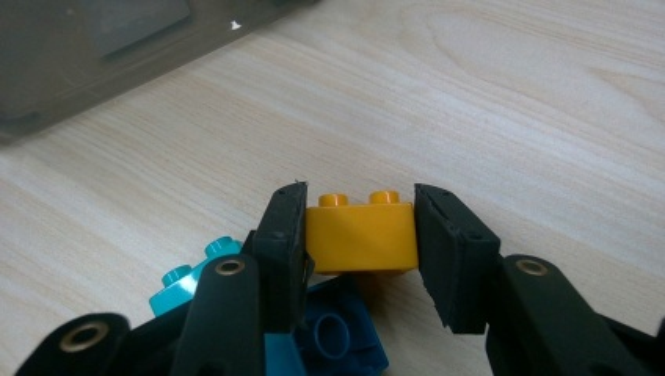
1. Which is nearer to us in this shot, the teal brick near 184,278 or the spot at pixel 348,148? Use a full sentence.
Looking at the teal brick near 184,278 and the spot at pixel 348,148, the camera sits closer to the teal brick near 184,278.
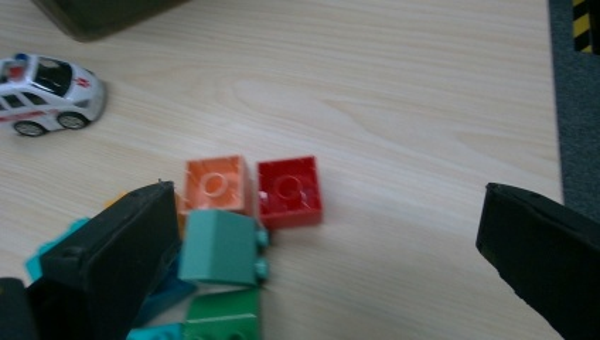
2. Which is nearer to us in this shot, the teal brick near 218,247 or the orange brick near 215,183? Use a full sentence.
Looking at the teal brick near 218,247 and the orange brick near 215,183, the camera sits closer to the teal brick.
